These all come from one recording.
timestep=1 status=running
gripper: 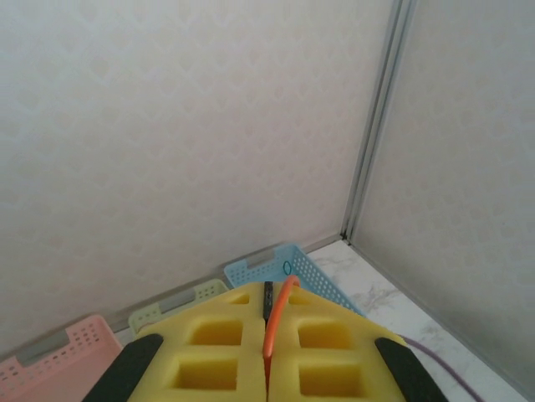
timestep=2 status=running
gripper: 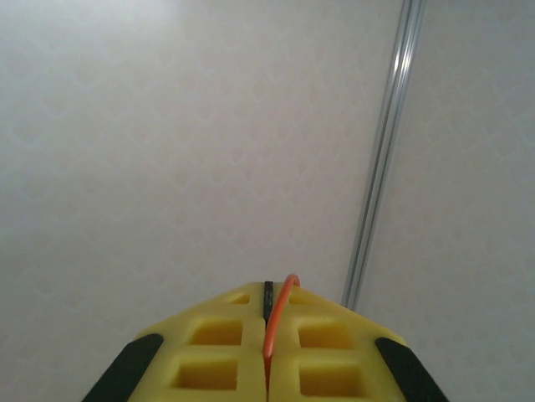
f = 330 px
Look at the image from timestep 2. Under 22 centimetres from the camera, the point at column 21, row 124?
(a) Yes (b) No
(b)
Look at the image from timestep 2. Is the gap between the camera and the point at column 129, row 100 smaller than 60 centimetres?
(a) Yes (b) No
(a)
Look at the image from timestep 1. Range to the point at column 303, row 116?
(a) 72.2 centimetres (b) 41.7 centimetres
(a)
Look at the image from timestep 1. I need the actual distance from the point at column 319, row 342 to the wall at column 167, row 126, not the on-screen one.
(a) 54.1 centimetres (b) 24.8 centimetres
(a)
